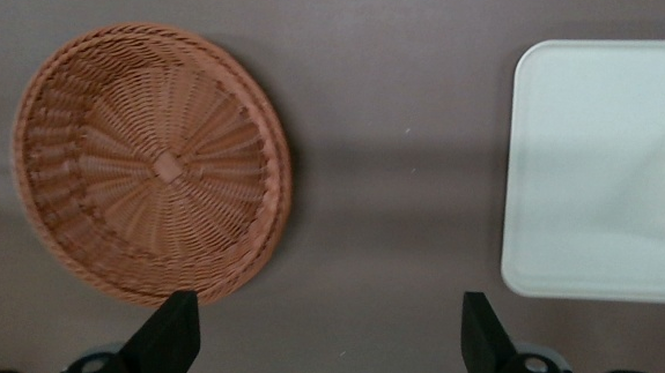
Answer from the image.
[INFO] the basket real width: 11.4 inches
[INFO] the tray distance to camera: 17.9 inches
[INFO] Euclidean the basket located at column 150, row 162–the tray located at column 596, row 162: 18.5 inches
